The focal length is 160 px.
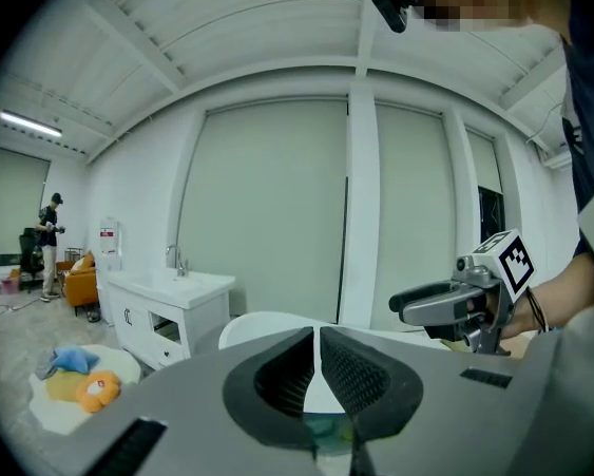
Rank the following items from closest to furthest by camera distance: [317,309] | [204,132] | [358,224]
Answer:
[358,224] < [317,309] < [204,132]

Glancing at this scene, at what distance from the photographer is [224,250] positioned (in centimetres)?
133.1

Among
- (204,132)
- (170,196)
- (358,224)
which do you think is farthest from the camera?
(204,132)

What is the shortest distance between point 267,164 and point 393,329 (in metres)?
1.741

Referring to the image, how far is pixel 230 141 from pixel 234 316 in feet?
5.345

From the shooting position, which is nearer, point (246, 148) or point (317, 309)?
point (317, 309)

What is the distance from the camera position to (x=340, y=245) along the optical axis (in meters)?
1.174

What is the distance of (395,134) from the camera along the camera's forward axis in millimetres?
1142

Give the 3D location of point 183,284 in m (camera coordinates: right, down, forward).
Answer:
(-0.791, 0.304, 0.957)

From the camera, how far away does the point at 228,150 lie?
1.402m

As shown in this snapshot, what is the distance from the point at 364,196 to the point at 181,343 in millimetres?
1448

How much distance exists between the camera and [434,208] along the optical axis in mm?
1047

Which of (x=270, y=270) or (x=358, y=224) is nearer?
(x=358, y=224)

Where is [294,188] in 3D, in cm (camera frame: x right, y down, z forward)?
(-2.0, -40.0, 126.2)

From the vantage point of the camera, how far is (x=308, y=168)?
49.44 inches

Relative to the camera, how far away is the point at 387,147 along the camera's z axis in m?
1.148

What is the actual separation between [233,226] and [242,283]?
48.7 centimetres

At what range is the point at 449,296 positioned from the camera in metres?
0.123

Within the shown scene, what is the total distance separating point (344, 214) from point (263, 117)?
1.239 meters

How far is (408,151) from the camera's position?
1.114 metres

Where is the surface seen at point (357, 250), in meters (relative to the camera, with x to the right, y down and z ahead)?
(0.403, 0.082, 1.014)

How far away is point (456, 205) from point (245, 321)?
185.8cm
